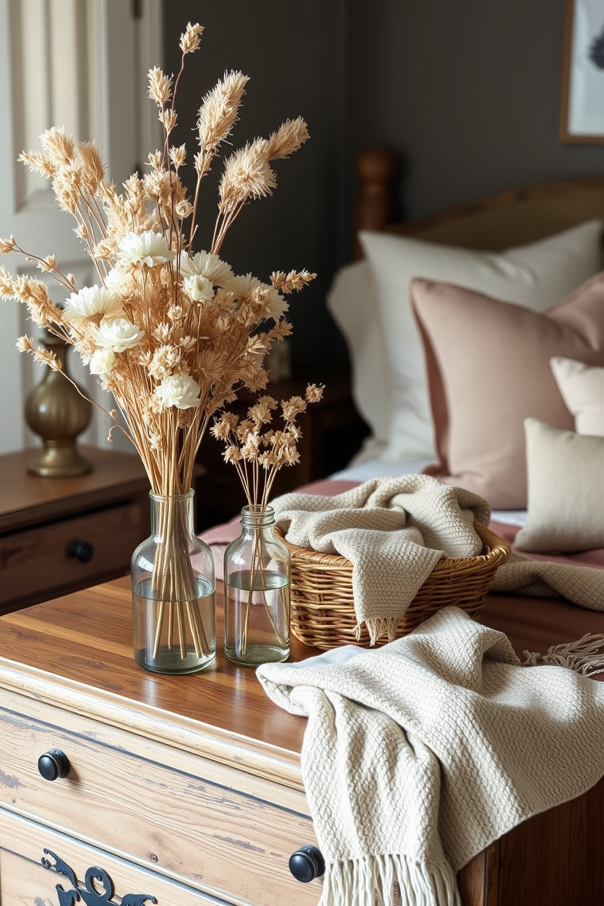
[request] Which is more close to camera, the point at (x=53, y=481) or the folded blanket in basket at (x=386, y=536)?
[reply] the folded blanket in basket at (x=386, y=536)
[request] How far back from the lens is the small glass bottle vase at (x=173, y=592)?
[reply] 172.9 cm
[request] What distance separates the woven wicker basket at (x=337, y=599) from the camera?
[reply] 177.2 cm
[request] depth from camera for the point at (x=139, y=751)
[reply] 170.3 cm
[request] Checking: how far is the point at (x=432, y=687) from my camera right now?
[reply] 160.8 cm
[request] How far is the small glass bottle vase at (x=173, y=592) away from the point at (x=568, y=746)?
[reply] 41.8 cm
